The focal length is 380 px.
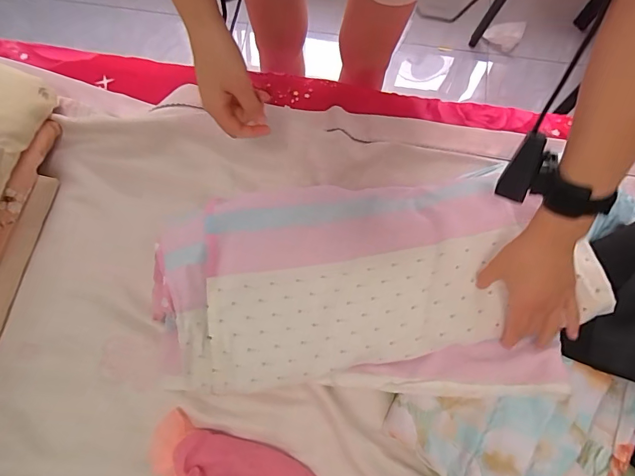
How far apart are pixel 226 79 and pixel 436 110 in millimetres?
385

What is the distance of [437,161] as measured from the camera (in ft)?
2.005

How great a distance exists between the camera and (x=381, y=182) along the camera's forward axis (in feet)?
1.917

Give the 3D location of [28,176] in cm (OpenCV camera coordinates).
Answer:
(-42.9, -9.1, 55.8)

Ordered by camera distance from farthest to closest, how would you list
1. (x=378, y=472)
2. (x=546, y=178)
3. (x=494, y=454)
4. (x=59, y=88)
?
(x=59, y=88) → (x=378, y=472) → (x=494, y=454) → (x=546, y=178)

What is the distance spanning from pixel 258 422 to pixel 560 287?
415 millimetres

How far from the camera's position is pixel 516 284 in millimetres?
422

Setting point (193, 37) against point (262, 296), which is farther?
point (262, 296)

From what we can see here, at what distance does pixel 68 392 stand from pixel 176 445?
0.567 ft

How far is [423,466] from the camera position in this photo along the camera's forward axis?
0.510 m

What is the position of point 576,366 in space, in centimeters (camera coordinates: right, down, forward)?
(33.4, 16.5, 48.4)

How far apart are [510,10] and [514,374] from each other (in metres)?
1.307

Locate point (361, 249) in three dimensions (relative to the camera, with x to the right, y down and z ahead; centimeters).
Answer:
(6.3, 1.7, 53.4)

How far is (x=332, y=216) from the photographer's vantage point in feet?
1.798

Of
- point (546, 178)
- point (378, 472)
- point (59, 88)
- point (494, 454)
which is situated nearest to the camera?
point (546, 178)

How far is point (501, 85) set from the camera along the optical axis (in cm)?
138.9

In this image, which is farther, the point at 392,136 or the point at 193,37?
the point at 392,136

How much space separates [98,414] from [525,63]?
159.7cm

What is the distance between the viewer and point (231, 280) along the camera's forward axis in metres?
0.504

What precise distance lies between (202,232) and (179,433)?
0.272 m

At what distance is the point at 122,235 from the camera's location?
1.883ft

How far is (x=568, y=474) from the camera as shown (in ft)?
1.434

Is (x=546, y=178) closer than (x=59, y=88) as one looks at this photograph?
Yes
